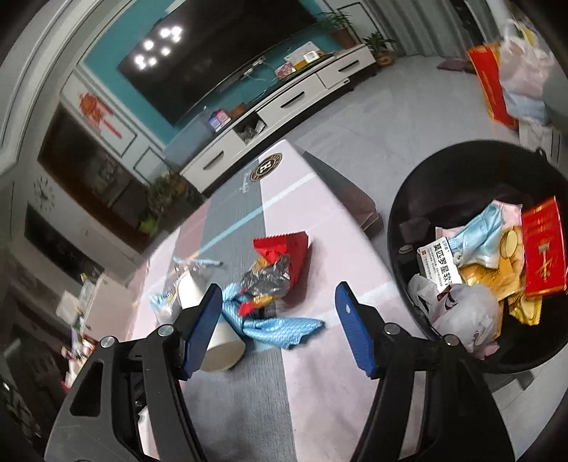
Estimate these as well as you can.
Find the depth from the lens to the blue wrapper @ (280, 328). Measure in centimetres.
Approximately 17.7 centimetres.
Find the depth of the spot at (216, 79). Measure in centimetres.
Approximately 152.0 centimetres.
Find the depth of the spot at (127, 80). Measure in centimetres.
Approximately 127.0 centimetres.
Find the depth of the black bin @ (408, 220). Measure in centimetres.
Approximately 19.1 centimetres.
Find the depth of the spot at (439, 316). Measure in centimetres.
Approximately 13.6 centimetres.
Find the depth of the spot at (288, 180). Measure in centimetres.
Approximately 34.4 centimetres.
